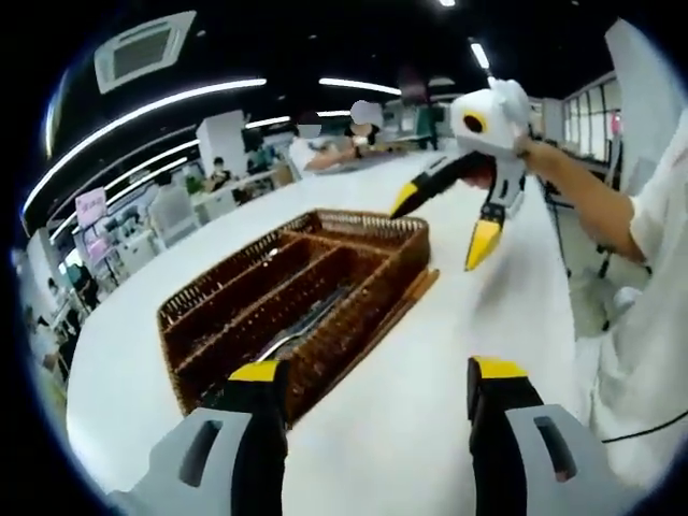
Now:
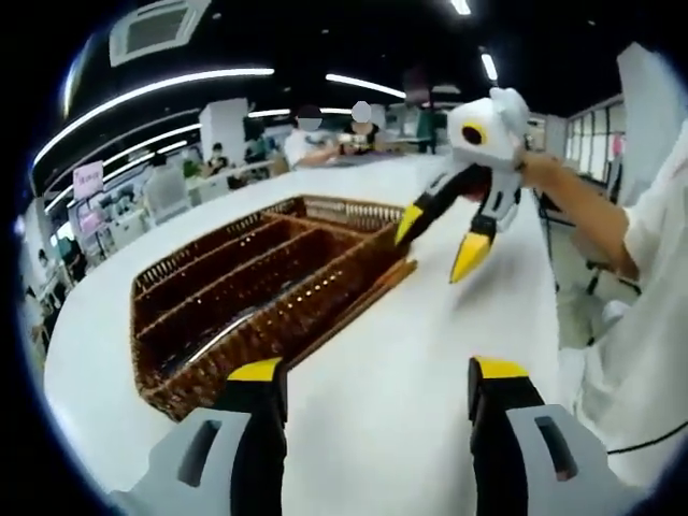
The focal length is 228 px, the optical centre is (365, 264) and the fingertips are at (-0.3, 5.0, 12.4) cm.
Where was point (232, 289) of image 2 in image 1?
[264, 313]
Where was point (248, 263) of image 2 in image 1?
[278, 289]
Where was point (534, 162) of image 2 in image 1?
[537, 152]
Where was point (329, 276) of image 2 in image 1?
[362, 297]
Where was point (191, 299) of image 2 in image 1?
[227, 329]
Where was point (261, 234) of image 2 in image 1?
[282, 254]
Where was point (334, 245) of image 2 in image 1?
[359, 262]
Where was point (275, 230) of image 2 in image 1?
[295, 249]
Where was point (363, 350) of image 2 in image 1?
[399, 362]
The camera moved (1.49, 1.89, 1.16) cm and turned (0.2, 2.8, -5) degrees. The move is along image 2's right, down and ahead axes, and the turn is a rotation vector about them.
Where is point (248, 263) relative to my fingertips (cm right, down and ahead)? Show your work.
Match in image 1: (278, 289)
Lens distortion: small
Corrected for the turn = (278, 289) rotated by (-0.2, -2.8, 5) degrees = (263, 282)
Disparity in y = 282 − 263 = 19 px
Pixels from centre = 282 − 264 = 18 px
Depth = (focal length × move down − pixels from centre × move ahead) ÷ disparity = (228 × 1.89 − 18 × 1.16) ÷ 19 = (430.92 − 20.88) ÷ 19 = 410.04 ÷ 19 = 21.6 cm
Right of the camera ≈ -12.2 cm
Down from the camera ≈ -0.1 cm
Offset = (right, down, depth) − fingertips = (-12.2, -0.1, 21.6) − (-0.3, 5.0, 12.4) = (-11.9, -5.1, 9.2) cm
Is that point where the fingertips would close? no
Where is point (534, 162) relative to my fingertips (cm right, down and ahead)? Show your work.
Match in image 1: (537, 152)
Lens distortion: too large to triangulate
Estimated depth ≈ 19.1 cm
Right of the camera ≈ 19.7 cm
Down from the camera ≈ -11.9 cm
Offset = (right, down, depth) − fingertips = (19.7, -11.9, 19.1) − (-0.3, 5.0, 12.4) = (20.0, -16.9, 6.7) cm
Is that point where the fingertips would close? no
